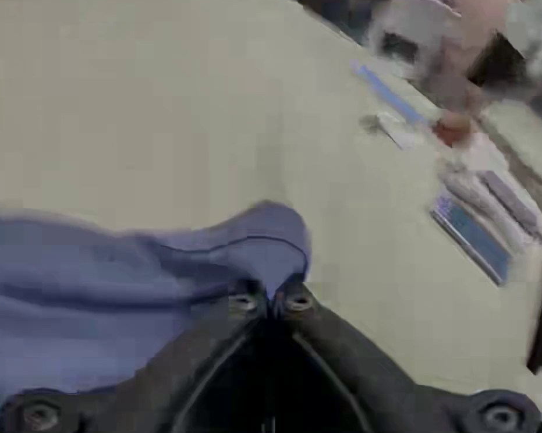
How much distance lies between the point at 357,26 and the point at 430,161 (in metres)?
0.943

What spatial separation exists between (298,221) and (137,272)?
0.141 metres

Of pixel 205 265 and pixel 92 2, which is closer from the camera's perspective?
pixel 205 265

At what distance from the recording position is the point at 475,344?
0.895 feet

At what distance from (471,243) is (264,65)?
0.378 meters

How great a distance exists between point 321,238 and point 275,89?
0.232 meters

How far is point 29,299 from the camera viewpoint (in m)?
0.139

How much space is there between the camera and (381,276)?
0.282 metres

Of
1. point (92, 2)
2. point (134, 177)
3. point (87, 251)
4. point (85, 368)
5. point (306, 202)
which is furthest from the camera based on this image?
point (92, 2)

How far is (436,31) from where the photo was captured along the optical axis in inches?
41.86

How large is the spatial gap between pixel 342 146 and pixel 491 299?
25.7 centimetres

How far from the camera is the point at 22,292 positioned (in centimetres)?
13.8

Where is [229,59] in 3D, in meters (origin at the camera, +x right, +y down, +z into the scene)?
(-0.060, -0.219, 0.427)

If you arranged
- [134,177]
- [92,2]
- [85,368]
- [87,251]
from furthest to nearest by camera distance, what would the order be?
[92,2]
[134,177]
[87,251]
[85,368]

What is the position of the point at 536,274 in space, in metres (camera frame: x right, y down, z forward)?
(0.394, 0.114, 0.400)

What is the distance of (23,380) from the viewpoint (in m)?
0.116

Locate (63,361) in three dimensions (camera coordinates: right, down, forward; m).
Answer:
(-0.094, 0.074, 0.130)

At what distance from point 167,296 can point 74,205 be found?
9.9 centimetres

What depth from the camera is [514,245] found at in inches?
16.31

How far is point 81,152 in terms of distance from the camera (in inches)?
9.13

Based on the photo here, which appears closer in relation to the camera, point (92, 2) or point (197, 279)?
point (197, 279)

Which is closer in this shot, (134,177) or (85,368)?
(85,368)

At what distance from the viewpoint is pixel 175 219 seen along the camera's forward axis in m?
0.234
